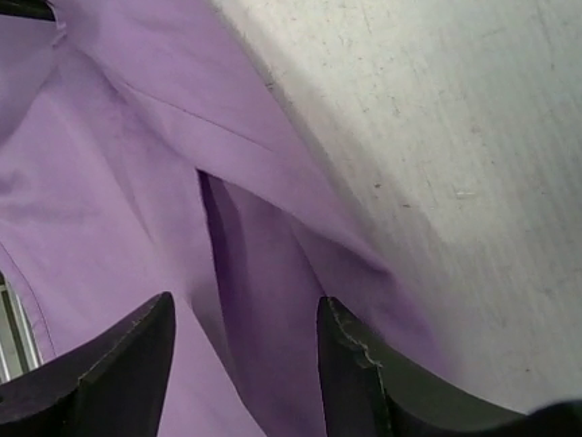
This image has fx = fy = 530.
Question: Is the camera closer to the spot at pixel (425,243) than to the spot at pixel (233,113)?
A. Yes B. No
Answer: A

Question: How far from the camera would you say the spot at pixel (267,251) is?
A. 0.280 metres B. 0.128 metres C. 0.190 metres
Answer: C

Question: Based on this photo, what's the distance between the spot at pixel (274,3) and the spot at pixel (315,153)?
A. 0.028 metres B. 0.053 metres
Answer: B

Question: How far away does the spot at pixel (202,176) sit from the point where this was shot?
A. 0.106 metres B. 0.056 metres C. 0.200 metres D. 0.378 metres
Answer: C

Question: Which has the larger distance to the camera, the spot at pixel (274,3) or the spot at pixel (539,433)?
A. the spot at pixel (539,433) B. the spot at pixel (274,3)
Answer: B

Question: What's the depth to the spot at pixel (315,153)?
A. 0.104 metres B. 0.179 metres C. 0.308 metres
Answer: B

Question: The spot at pixel (425,243) from the spot at pixel (202,176), distance?
A. 0.087 metres B. 0.040 metres
Answer: A

